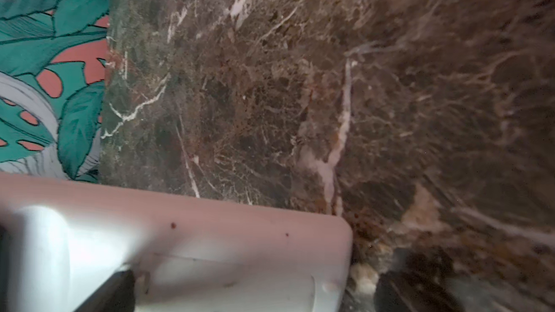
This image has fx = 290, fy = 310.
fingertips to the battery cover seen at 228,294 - 10 mm
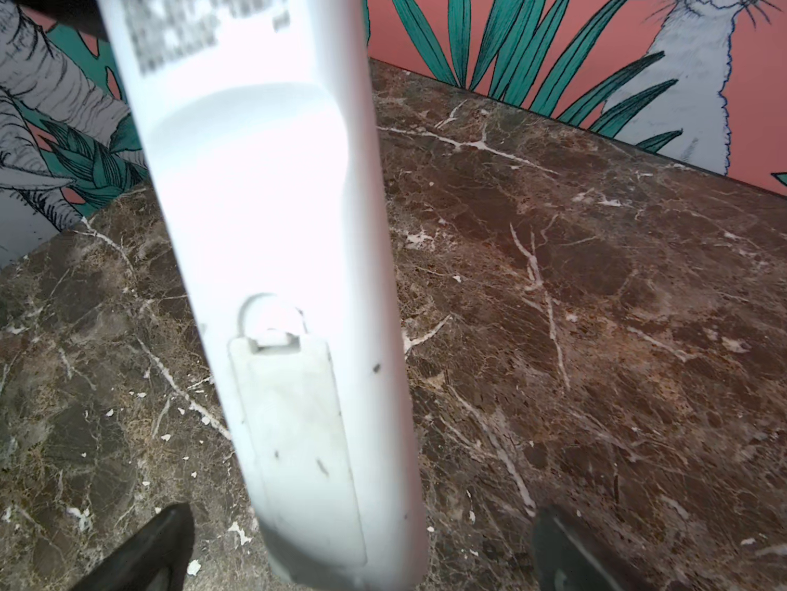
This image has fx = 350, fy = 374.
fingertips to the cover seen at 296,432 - 38 mm
